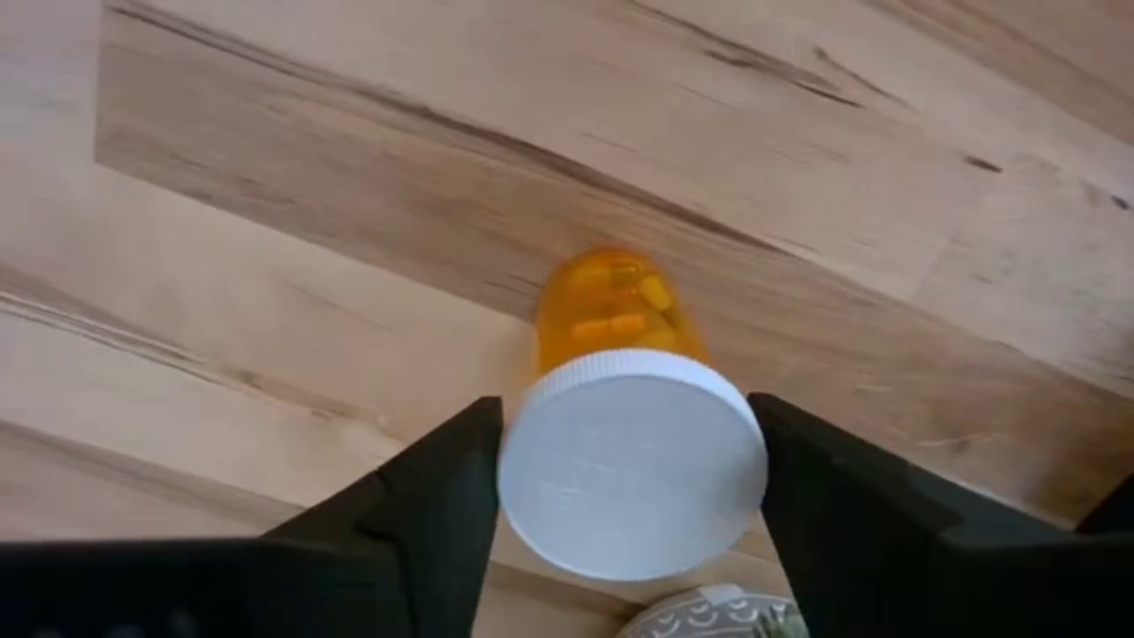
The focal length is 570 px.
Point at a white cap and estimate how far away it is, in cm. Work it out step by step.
Location: (635, 454)
Edges: (500, 465), (766, 465)
Size in the image = 766 - 500 = 266 px
True size ~ 4.2 cm
Distance from the camera = focal length * true size / size in the image = 570 * 4.2 / 266 = 9.0 cm
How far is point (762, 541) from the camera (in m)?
0.193
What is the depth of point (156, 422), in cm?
16.7
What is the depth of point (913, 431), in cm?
17.6
